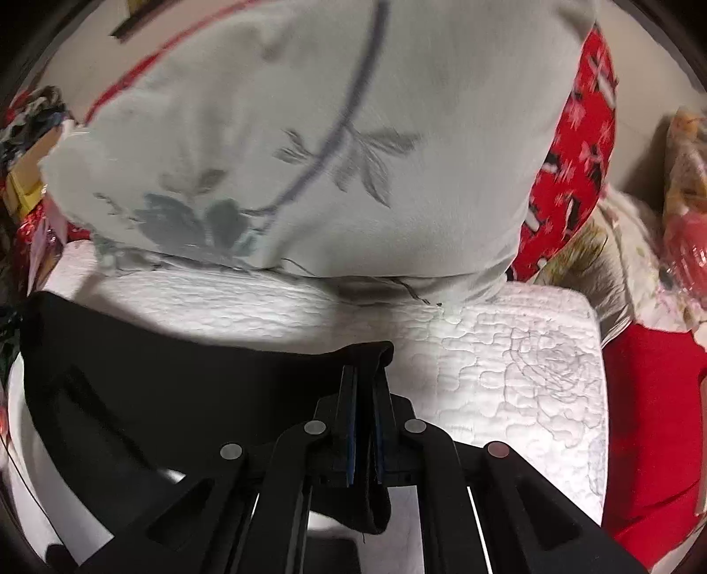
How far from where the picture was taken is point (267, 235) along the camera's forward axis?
201mm

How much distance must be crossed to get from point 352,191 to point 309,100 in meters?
0.060

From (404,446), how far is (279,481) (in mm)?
38

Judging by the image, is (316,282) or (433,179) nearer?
(433,179)

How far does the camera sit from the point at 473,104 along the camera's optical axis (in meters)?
0.098

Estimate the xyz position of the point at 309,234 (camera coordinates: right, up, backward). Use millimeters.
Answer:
(-37, 50, -189)

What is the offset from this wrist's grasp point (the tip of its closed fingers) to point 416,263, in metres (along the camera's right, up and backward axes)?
(0.039, 0.065, -0.062)

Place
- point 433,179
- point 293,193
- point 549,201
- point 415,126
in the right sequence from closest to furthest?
point 415,126, point 433,179, point 293,193, point 549,201

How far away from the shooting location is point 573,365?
0.198 meters

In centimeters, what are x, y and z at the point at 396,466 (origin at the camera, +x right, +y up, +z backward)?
(1.0, -4.6, -6.7)

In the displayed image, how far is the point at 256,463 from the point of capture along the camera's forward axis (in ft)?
0.223

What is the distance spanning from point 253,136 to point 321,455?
16.9cm

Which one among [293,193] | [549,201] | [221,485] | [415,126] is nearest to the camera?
[221,485]

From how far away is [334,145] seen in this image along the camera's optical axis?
0.127 meters

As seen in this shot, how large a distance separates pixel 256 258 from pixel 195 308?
108mm

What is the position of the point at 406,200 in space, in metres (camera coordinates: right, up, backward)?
(0.026, 0.059, -0.147)

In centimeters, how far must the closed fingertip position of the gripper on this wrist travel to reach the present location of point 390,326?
11.4

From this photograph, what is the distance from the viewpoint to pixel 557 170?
6.98 inches

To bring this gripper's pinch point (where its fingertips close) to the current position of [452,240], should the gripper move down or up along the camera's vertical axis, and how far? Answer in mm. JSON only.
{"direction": "up", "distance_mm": 77}

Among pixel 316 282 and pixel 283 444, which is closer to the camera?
pixel 283 444

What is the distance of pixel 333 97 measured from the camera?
0.353ft

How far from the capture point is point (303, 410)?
6.58 inches

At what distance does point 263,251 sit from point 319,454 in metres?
0.186

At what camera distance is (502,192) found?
0.436 ft

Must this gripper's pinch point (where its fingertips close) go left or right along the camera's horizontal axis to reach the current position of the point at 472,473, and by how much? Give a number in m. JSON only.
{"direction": "right", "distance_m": 0.031}

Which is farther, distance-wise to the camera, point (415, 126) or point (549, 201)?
point (549, 201)

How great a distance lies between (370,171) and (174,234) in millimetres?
222
